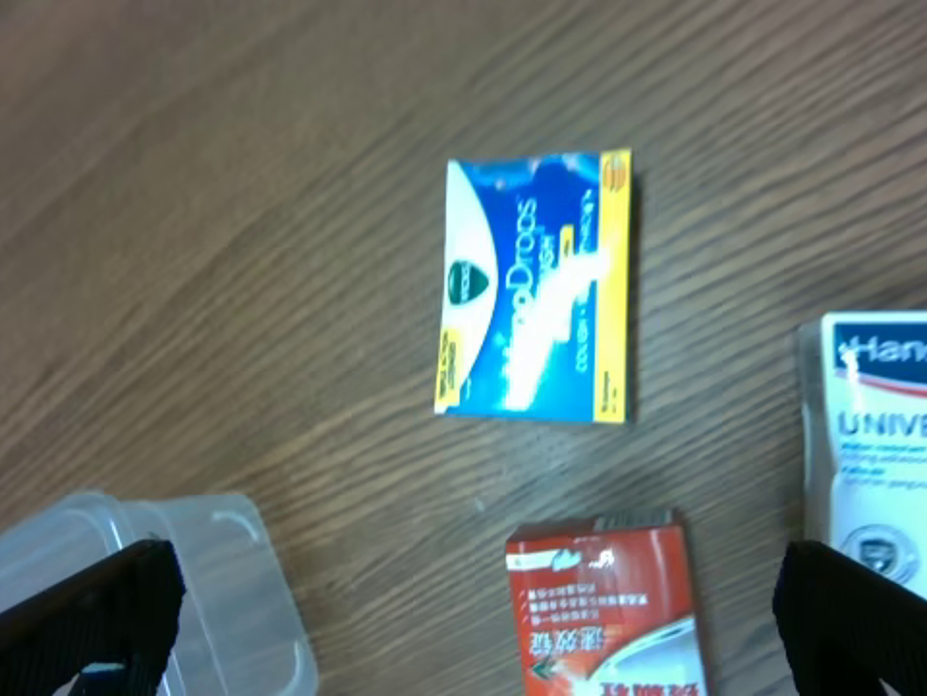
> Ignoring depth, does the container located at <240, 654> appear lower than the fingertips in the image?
yes
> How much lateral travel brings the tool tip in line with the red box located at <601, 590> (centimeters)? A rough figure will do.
right 5 centimeters
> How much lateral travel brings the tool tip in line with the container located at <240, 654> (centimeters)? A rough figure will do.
left 10 centimeters
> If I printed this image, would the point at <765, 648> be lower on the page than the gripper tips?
yes
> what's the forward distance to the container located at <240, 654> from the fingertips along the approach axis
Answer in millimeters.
111 millimeters
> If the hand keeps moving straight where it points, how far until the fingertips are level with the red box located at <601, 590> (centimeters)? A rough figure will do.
11 centimeters
